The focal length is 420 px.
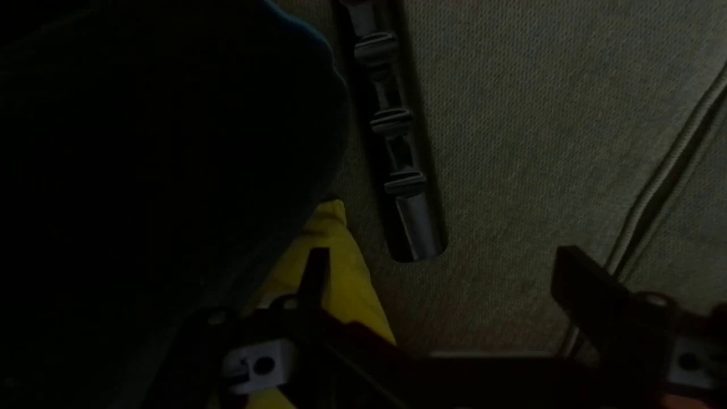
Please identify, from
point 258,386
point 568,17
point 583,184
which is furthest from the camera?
point 583,184

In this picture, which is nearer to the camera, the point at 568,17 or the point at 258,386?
the point at 258,386

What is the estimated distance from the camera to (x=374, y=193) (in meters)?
0.326

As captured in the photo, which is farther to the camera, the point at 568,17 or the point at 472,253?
the point at 472,253

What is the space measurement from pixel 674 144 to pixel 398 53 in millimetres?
218

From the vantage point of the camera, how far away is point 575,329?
1.203 ft

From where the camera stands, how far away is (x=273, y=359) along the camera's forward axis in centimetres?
11.4

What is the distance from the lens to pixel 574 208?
32.6cm

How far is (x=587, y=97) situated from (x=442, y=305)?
0.195 meters

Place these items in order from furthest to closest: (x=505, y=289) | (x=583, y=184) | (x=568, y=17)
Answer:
(x=505, y=289)
(x=583, y=184)
(x=568, y=17)

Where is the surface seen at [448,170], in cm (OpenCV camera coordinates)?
(6.3, -2.8, 31.8)

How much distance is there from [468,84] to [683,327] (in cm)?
22.4

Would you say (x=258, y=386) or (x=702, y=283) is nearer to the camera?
(x=258, y=386)

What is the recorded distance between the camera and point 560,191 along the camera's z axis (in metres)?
0.321

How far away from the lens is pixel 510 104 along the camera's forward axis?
11.86 inches

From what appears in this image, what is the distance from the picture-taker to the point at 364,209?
331mm

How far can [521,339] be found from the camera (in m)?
0.368

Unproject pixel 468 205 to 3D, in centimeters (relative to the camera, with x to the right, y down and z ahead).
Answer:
(8.0, -0.1, 32.7)

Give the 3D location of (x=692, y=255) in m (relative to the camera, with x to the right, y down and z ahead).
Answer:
(0.260, 0.039, 0.333)

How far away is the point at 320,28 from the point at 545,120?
0.573 ft

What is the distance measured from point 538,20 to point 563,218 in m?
0.149

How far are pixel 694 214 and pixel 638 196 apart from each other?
44 mm

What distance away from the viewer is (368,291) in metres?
0.316
